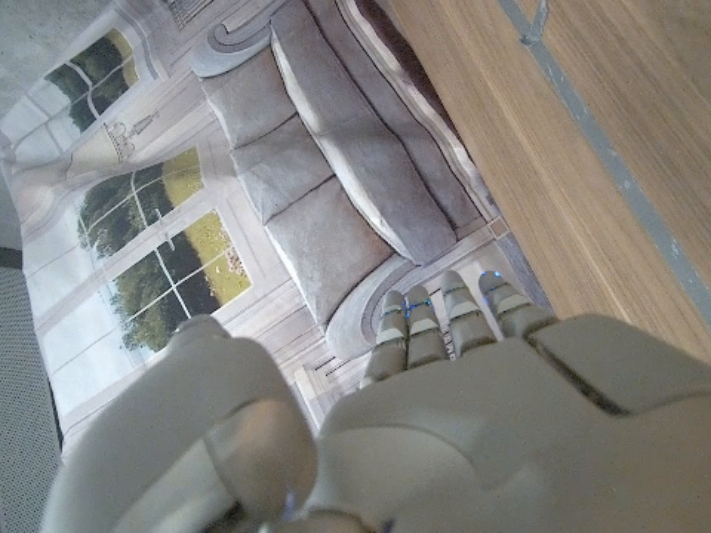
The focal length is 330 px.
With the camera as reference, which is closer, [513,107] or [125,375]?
[513,107]

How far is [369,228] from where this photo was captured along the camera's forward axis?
1.858 feet

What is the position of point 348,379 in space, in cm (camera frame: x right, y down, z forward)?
(-1.0, 17.3, 54.2)

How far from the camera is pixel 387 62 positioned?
0.653 m

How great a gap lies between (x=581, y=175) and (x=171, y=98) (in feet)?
2.783

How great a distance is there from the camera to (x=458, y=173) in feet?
1.852

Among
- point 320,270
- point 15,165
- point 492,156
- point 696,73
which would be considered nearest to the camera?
point 696,73

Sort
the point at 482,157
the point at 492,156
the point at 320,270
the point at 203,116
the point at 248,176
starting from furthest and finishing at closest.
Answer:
1. the point at 203,116
2. the point at 248,176
3. the point at 320,270
4. the point at 482,157
5. the point at 492,156

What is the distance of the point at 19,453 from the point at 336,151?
1.384 m

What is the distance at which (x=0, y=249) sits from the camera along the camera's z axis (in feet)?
4.348

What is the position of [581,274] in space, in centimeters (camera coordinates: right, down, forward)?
(25.1, 0.8, 35.2)

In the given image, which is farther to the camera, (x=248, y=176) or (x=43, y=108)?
(x=43, y=108)

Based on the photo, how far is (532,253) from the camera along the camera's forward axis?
46.3cm

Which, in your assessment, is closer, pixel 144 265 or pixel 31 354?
pixel 144 265

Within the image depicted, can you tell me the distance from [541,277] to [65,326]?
87.5 cm

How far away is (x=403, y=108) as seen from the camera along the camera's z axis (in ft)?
2.045

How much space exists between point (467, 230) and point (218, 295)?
1.489 feet

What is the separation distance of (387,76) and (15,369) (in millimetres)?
1534

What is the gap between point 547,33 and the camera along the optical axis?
0.820 feet

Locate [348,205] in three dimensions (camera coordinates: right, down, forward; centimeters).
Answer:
(-1.0, -9.8, 57.9)

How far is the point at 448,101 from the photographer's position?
540mm

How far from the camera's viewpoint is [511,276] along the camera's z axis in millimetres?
512

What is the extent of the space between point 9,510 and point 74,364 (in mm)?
802
